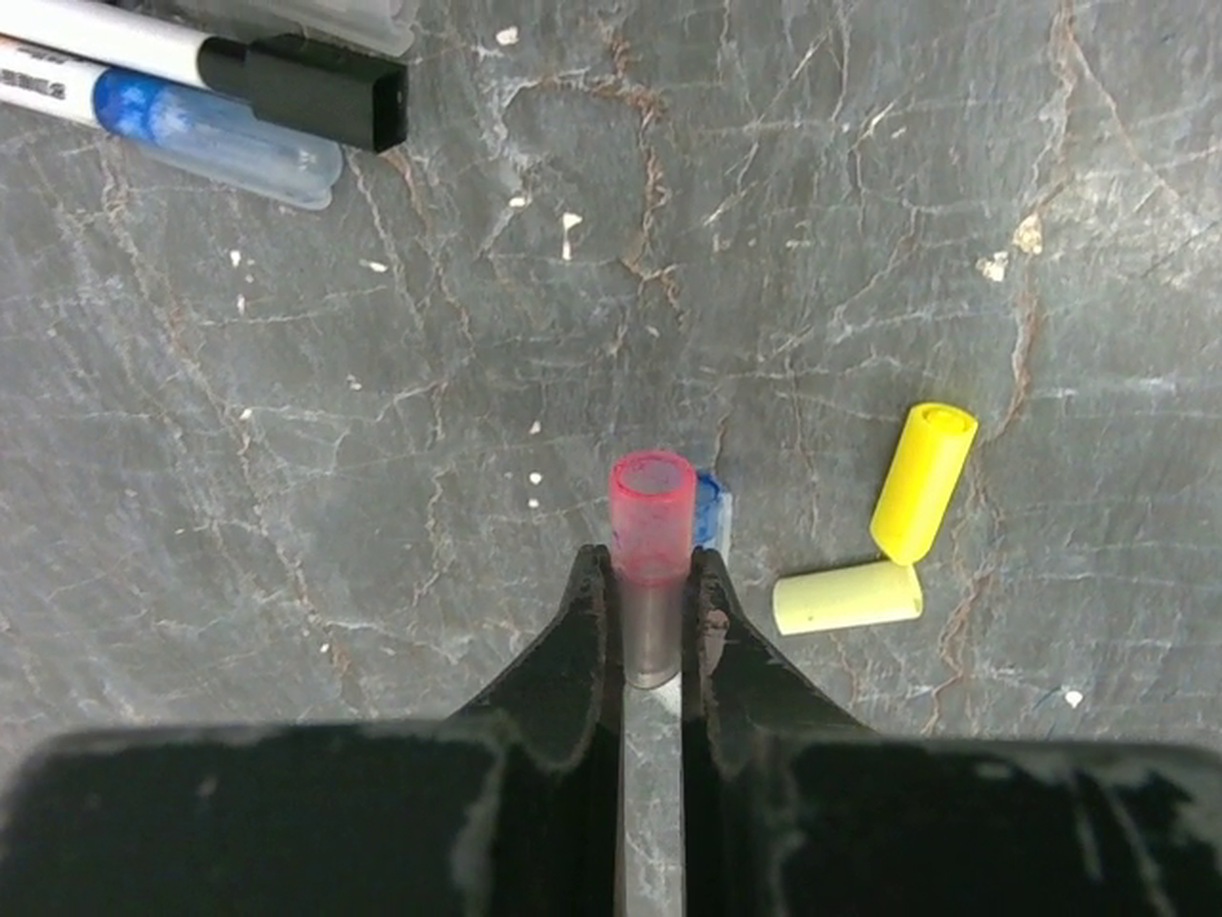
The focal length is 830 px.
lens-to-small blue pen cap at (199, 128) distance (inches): 5.7
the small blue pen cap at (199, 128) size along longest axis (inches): 1.7
